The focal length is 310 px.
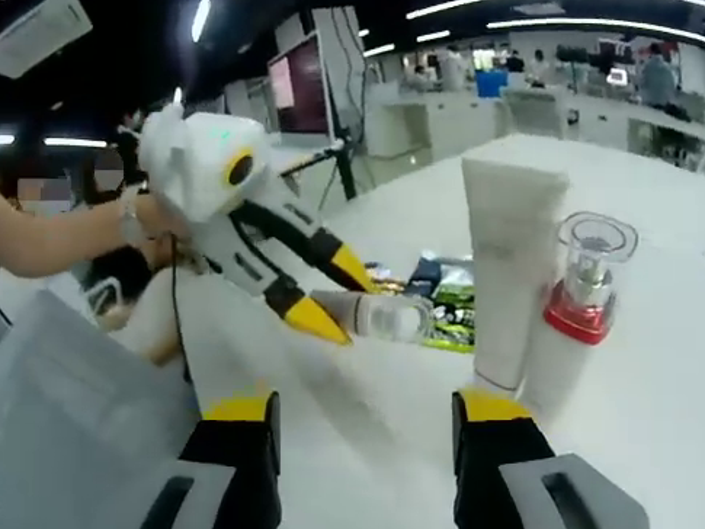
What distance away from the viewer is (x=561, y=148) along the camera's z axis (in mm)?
742

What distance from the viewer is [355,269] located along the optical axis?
237 millimetres

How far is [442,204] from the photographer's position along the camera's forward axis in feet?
1.850

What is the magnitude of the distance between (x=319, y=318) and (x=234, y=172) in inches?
4.41

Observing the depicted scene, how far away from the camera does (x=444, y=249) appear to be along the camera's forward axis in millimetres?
431

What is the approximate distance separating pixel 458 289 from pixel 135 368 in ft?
1.236

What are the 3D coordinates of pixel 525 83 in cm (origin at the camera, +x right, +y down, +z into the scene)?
(161.0, -170.8, 219.9)

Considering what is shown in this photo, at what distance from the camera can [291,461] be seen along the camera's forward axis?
21.6cm

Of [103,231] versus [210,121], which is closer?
[210,121]

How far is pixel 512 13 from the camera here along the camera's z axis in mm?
3120

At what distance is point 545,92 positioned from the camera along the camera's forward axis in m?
1.374

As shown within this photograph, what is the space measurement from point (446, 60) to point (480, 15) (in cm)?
137.3

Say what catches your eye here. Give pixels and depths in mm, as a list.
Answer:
- upright white tube (509, 265): 150 mm

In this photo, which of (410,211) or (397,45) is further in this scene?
(397,45)

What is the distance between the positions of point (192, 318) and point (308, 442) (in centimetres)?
29.8

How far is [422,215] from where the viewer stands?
0.539 meters

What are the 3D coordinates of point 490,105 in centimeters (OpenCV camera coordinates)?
(110.1, -128.6, 206.8)

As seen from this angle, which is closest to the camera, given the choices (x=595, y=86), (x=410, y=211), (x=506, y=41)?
(x=410, y=211)
